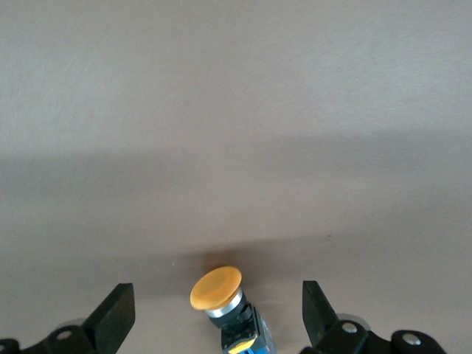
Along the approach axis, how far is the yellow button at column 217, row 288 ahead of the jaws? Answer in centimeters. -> 2.9 cm.
